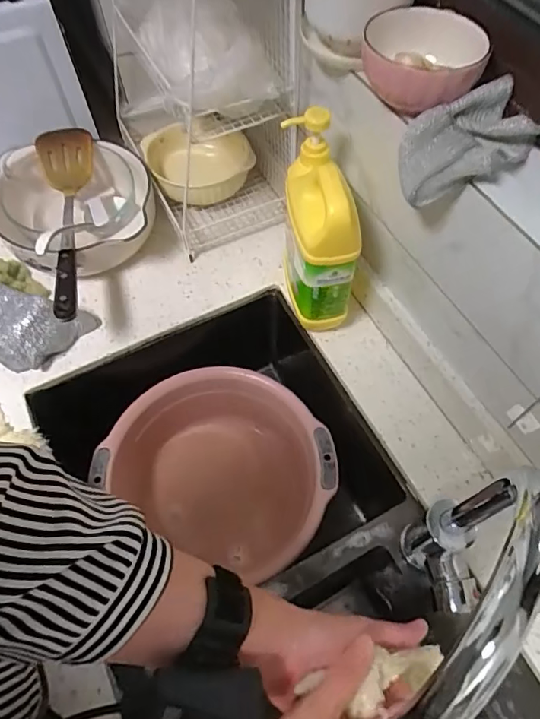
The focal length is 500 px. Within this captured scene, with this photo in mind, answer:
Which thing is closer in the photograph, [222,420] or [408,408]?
[408,408]

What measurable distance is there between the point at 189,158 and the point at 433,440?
1.945 feet

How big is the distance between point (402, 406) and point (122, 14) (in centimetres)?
71.0

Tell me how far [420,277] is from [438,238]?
0.067 m

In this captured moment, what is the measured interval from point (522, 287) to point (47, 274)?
24.88 inches

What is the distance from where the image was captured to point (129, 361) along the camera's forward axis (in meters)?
0.761

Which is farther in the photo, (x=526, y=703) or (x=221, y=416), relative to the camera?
(x=221, y=416)

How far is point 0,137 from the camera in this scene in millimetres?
750

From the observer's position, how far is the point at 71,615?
0.991 feet

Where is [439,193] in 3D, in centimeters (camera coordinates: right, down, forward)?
(15.4, -15.1, 44.0)

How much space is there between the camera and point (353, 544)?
1.852 ft

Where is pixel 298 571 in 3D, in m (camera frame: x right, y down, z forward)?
(0.031, 0.230, 0.547)

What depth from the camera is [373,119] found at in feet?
1.871

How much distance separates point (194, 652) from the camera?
1.114ft

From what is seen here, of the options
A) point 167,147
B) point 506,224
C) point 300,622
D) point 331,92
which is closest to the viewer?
point 300,622

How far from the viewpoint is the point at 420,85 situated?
1.373ft

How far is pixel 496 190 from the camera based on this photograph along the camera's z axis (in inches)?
16.91

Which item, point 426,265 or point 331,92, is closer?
point 426,265

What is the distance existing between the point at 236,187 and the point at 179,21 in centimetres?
23.1

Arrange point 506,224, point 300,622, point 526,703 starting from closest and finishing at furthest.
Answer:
point 300,622 → point 506,224 → point 526,703

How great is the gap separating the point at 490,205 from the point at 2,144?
0.712 metres

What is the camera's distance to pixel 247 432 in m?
0.803

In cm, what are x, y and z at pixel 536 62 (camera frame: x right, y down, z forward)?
(24.9, -27.7, 44.6)
